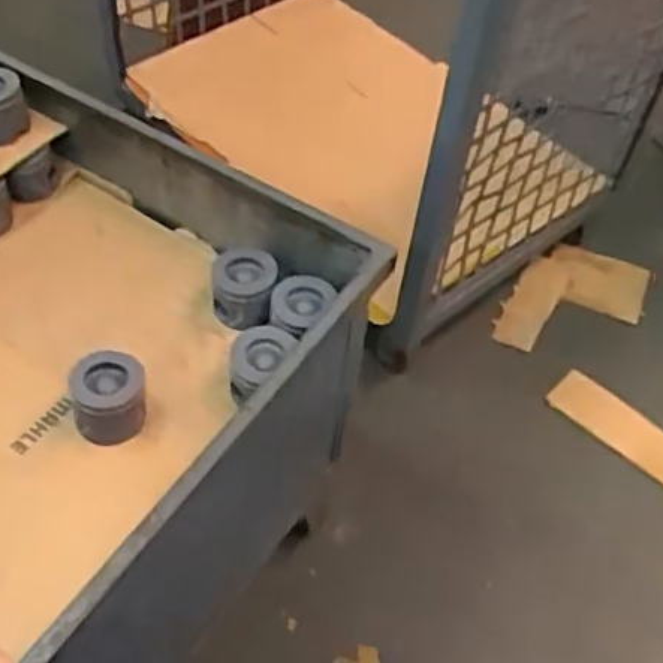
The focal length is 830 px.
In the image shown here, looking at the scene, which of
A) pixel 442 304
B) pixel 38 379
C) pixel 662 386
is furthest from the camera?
pixel 662 386

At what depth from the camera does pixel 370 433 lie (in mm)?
1697

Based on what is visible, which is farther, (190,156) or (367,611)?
(367,611)

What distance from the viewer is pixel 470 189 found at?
147.1 centimetres

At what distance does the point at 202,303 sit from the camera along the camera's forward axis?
46.22 inches

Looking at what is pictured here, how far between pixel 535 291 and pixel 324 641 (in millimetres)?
978

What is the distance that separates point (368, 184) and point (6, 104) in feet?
3.484

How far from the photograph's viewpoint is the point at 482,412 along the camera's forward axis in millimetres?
1793

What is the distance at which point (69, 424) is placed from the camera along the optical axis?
1023 mm

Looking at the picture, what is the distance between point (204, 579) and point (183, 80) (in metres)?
1.473

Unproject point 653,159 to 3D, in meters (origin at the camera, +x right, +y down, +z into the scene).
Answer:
(0.839, -0.449, 2.214)

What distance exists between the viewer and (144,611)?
3.781 feet

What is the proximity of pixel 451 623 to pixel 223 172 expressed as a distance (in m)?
0.884

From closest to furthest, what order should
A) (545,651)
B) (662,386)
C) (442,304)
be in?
(545,651) < (442,304) < (662,386)

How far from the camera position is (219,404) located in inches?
42.52

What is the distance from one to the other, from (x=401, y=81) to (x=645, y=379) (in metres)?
0.969

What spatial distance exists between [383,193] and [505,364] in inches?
20.92

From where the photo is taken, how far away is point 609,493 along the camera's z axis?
1678 millimetres

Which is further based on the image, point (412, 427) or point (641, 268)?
point (641, 268)

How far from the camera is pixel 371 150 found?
2.139m

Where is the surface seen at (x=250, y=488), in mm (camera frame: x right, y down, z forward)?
(-99, 193, 1014)

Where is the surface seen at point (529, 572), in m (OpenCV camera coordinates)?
(0.368, 0.449, 1.558)

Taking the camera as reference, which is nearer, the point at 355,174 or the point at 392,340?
the point at 392,340
